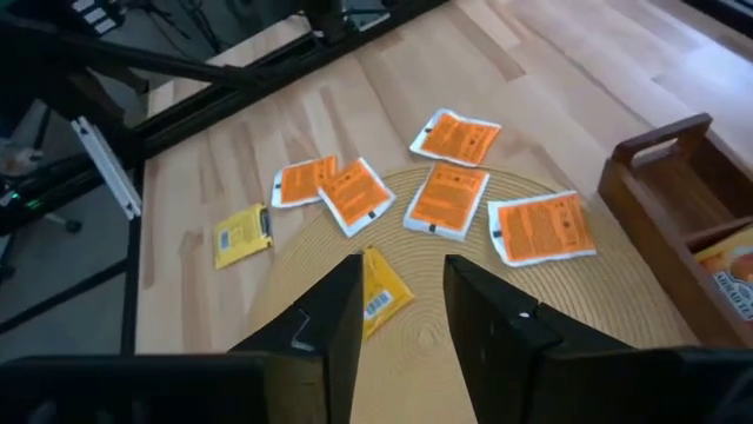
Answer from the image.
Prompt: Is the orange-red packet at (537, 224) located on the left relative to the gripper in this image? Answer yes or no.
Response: no

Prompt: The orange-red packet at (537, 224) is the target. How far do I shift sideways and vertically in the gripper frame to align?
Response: right by 13.6 cm and down by 7.8 cm

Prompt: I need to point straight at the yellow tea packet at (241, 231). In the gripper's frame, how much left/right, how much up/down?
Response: left by 17.1 cm and down by 13.2 cm

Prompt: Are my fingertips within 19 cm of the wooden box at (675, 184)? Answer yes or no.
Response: no

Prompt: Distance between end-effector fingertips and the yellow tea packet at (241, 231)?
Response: 39.1 cm

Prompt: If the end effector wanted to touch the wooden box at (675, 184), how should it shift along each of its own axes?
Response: right by 24.7 cm, down by 3.8 cm and forward by 21.4 cm

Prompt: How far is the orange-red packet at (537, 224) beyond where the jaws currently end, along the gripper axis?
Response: 22.0 cm

